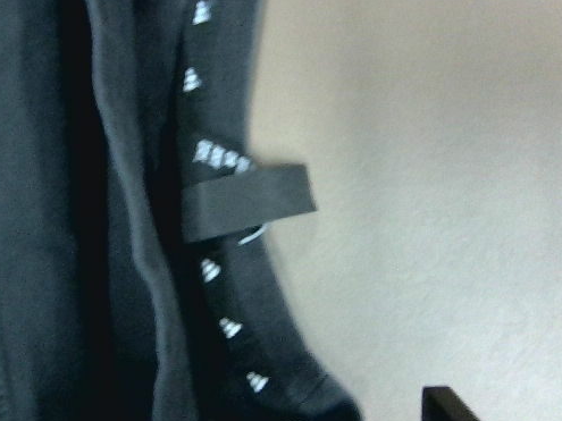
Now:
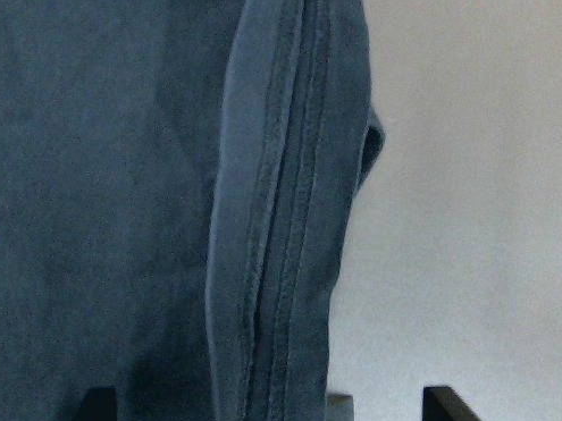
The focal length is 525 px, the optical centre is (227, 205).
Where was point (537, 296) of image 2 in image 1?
[432, 90]
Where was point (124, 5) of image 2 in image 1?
out of view
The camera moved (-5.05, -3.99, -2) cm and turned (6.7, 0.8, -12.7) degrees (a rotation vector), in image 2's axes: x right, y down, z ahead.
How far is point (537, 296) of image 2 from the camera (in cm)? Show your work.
Match in image 1: (432, 90)
Lens distortion: small
With the camera's turn undone = (432, 90) rotated by (-6.7, -0.8, 12.7) degrees = (434, 199)
Disparity in x = 434 - 537 = -103 px
Pixels from centre = 434 - 227 = 207 px
Depth = (focal length · move right - pixels from centre · move ahead) / disparity = (525 · (-5.05) - 207 · (-2)) / (-103) = (-2651.25 - (-414)) / (-103) = -2237.25 / (-103) = 21.7 cm
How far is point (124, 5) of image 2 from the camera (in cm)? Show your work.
Match in image 1: out of view, so can't triangulate
Depth ≈ 19.4 cm
